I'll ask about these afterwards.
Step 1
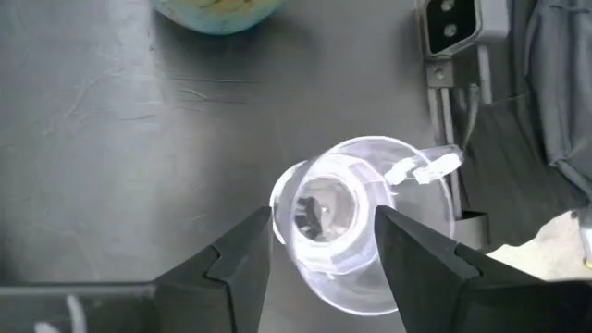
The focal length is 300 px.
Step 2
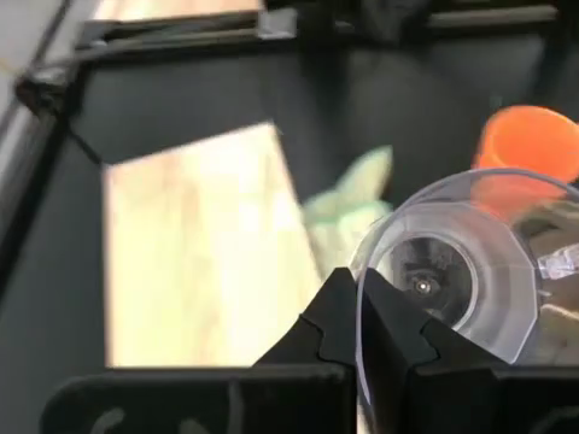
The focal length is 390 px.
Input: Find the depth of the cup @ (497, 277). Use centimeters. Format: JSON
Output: {"answer_cm": 14}
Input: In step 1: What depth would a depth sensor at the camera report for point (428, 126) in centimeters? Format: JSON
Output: {"answer_cm": 24}
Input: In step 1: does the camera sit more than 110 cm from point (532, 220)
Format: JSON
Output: {"answer": false}
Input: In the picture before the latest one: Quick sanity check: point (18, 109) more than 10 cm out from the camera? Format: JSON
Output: {"answer": true}
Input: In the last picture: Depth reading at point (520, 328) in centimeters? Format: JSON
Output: {"answer_cm": 13}
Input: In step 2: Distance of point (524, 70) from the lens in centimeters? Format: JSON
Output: {"answer_cm": 51}
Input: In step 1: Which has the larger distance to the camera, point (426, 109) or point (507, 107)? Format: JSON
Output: {"answer": "point (507, 107)"}
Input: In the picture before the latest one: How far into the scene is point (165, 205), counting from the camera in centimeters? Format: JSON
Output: {"answer_cm": 19}
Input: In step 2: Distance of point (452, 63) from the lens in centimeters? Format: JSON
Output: {"answer_cm": 53}
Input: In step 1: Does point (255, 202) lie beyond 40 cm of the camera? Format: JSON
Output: {"answer": false}
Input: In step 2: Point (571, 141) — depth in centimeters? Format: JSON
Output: {"answer_cm": 34}
